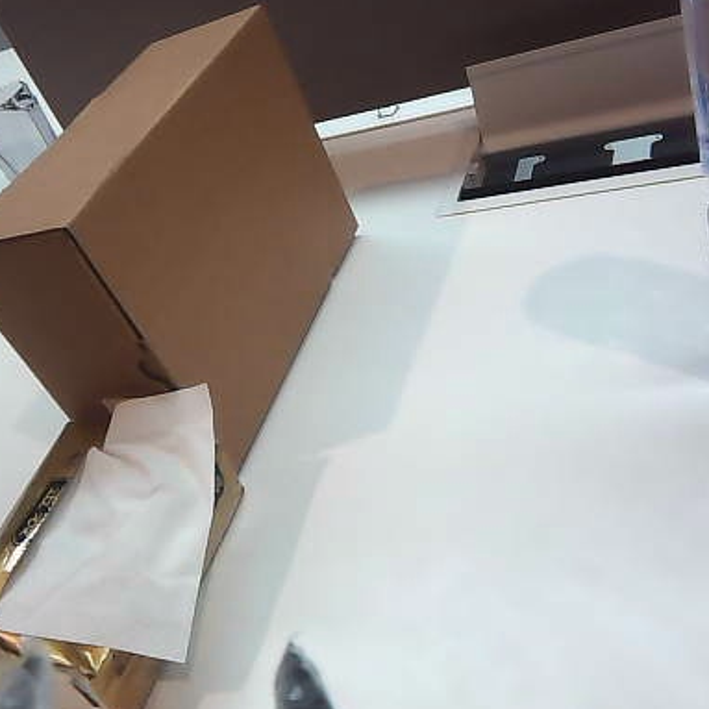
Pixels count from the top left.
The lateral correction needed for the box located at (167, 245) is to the left.
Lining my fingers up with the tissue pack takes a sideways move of 63 mm to the left.
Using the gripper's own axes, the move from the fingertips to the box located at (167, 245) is 39 mm to the left, 101 mm down and 318 mm forward.
